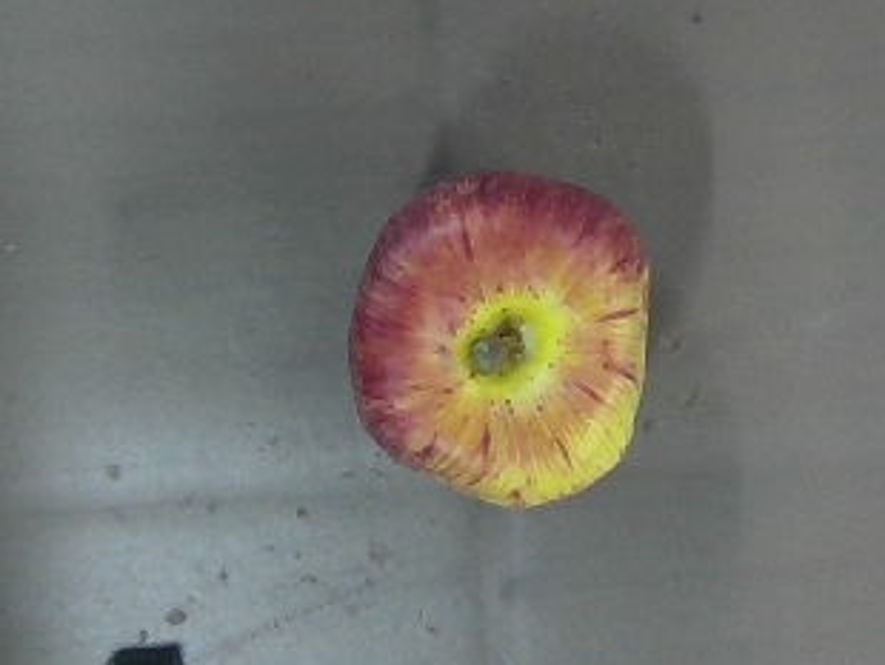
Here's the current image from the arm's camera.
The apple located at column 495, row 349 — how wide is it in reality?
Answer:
5.8 cm
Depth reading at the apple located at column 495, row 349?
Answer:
26.2 cm
